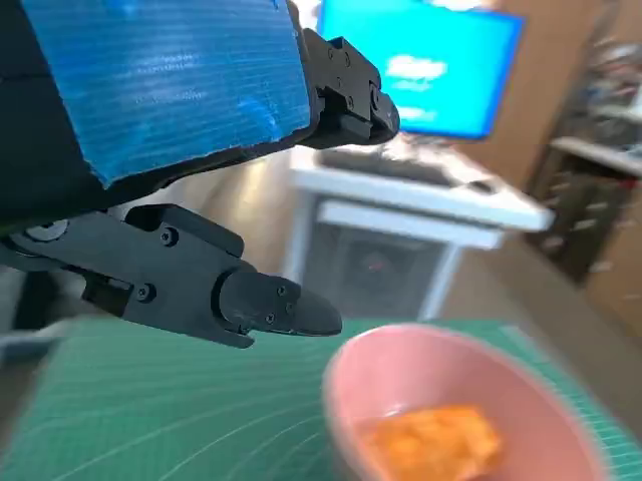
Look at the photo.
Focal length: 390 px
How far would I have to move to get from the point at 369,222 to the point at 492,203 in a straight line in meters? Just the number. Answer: 0.33
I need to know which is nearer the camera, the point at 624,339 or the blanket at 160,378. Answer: not in this picture
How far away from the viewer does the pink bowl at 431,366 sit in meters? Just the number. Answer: 0.37
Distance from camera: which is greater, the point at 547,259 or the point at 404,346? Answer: point at 547,259
